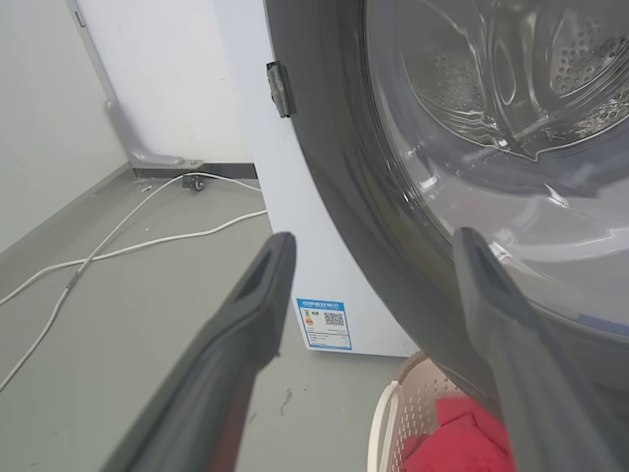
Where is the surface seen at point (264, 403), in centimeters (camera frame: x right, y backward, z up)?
(-6.9, -61.8, -24.4)

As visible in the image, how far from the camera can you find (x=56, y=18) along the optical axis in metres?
0.984

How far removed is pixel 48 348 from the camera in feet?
2.655

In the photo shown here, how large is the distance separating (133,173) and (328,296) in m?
0.937

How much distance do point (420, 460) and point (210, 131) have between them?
975mm

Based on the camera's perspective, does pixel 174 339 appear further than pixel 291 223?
Yes

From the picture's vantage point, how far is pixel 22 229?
971 millimetres

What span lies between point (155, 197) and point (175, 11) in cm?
48.8

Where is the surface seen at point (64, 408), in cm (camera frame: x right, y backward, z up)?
(-37.9, -69.5, -26.4)

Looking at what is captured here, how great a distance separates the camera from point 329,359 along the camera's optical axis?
0.651m

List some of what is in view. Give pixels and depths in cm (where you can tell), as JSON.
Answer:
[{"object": "blue label", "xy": [322, 324], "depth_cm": 58.9}, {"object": "hinge", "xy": [278, 87]}, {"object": "perforated steel drum", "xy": [590, 55]}]

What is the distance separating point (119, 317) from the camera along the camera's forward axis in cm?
83.9

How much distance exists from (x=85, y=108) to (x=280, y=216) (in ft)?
2.794

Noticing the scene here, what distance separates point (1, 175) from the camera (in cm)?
91.9

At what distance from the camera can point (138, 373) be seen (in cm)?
71.9

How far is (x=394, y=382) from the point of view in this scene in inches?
16.71

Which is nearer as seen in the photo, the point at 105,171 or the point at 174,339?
the point at 174,339

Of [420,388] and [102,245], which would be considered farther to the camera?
[102,245]
